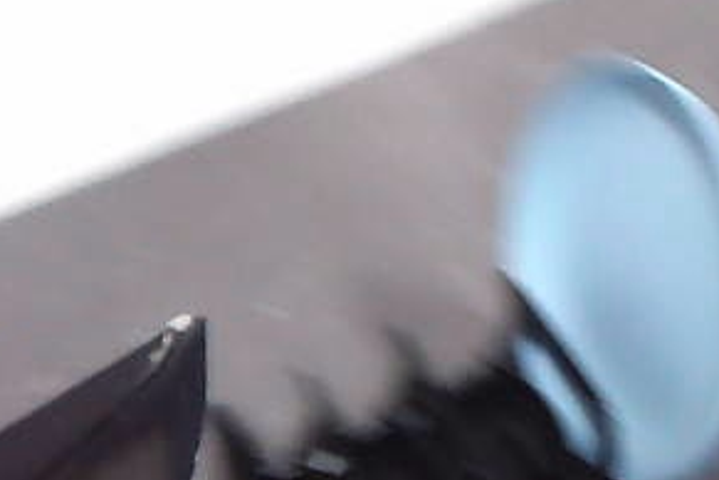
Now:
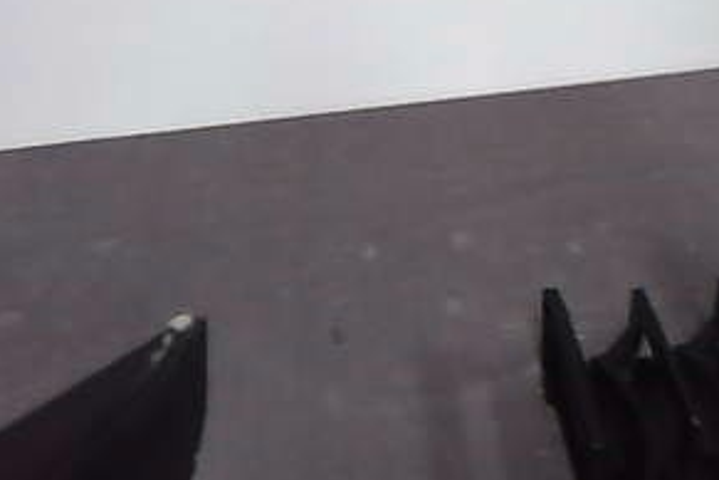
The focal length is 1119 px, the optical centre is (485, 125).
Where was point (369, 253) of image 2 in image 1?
[52, 395]
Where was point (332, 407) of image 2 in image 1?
out of view
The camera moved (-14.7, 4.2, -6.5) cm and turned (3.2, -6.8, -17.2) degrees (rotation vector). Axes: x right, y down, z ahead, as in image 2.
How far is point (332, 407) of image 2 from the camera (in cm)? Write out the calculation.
In image 1: out of view, so can't triangulate
Depth ≈ 66.6 cm
